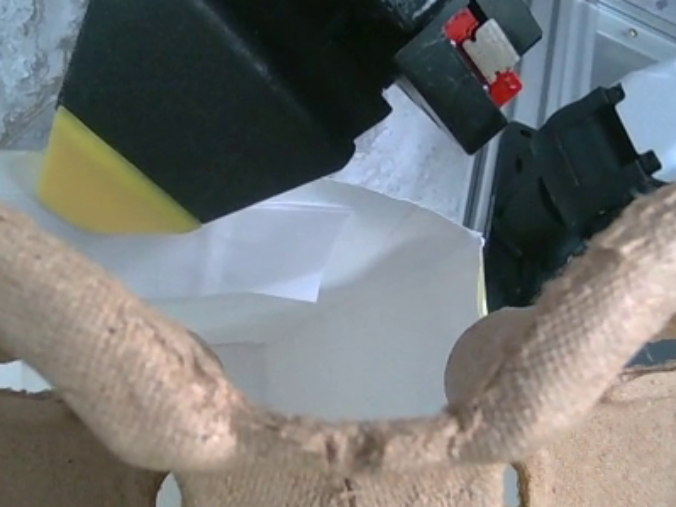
is pixel (0, 485) behind pixel (651, 167) depth-wise

no

What's the distance from my viewpoint to pixel (605, 143)? Roughly is fine.

approx. 0.40 m

How far is pixel (602, 375) from where the picture was taken? Roughly is fine.

approx. 0.06 m

What's the depth of pixel (51, 177) in this frame? Roughly is fine.

approx. 0.14 m

